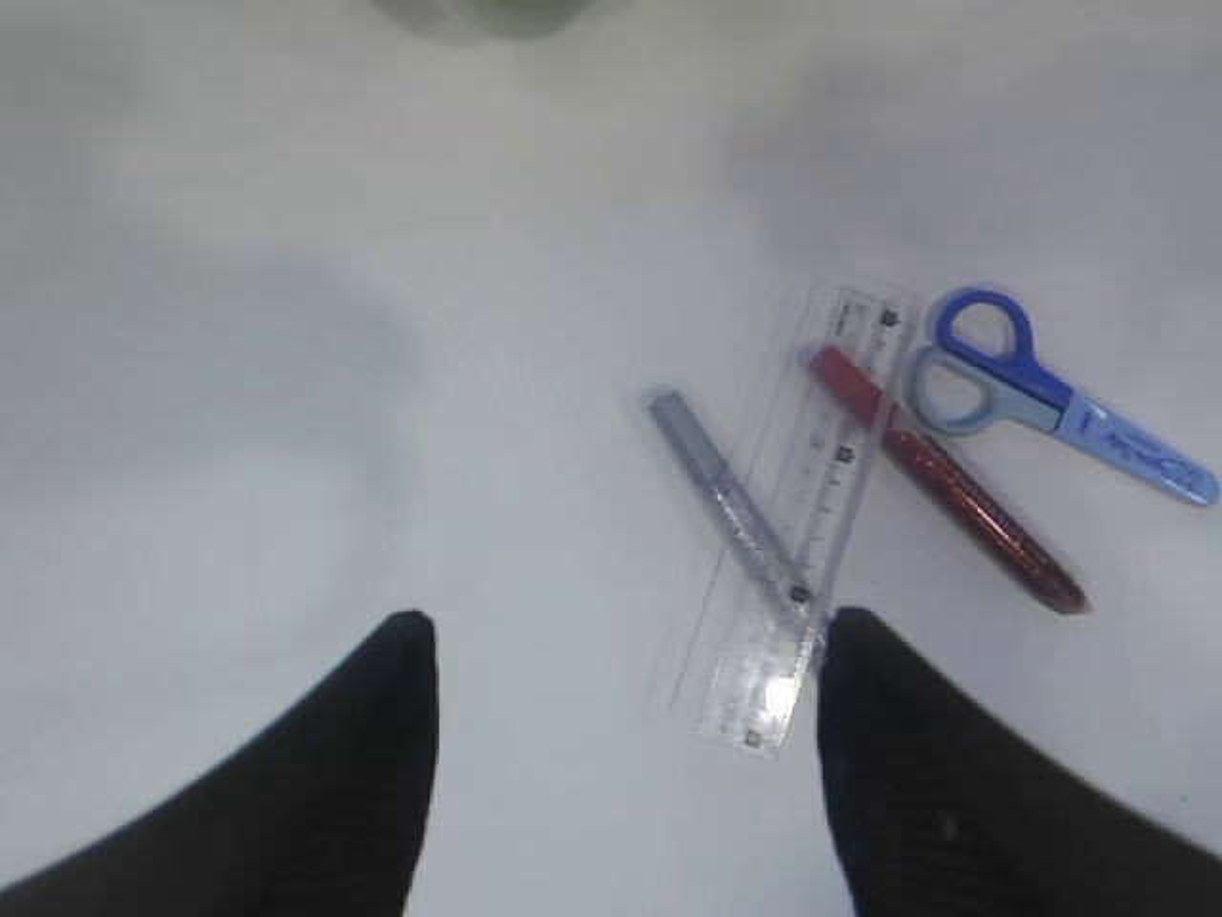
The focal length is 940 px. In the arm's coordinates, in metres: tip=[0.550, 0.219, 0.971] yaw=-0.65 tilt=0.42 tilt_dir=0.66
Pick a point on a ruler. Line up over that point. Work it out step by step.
Ruler: at (791, 518)
Spot straight below the gripper: (554, 540)
Offset right in the picture ≈ 0.083 m
Offset up in the picture ≈ 0.008 m
Picture right, in the arm's axes = (cos(yaw), sin(yaw)) = (cos(-0.65), sin(-0.65)) = (0.796, -0.605)
Picture up, in the arm's axes = (-sin(yaw), cos(yaw)) = (0.605, 0.796)
Move = offset right × picture right + offset up × picture up = 0.083 × (0.796, -0.605) + 0.008 × (0.605, 0.796) = (0.071, -0.044) m
Target = tip + move = (0.550, 0.219) + (0.071, -0.044) = (0.621, 0.175) m
Length of the move = √(0.071² + (-0.044)²) = 0.084 m
Lined up already (within 0.02 m)? 0.084 ≥ 0.02, so no
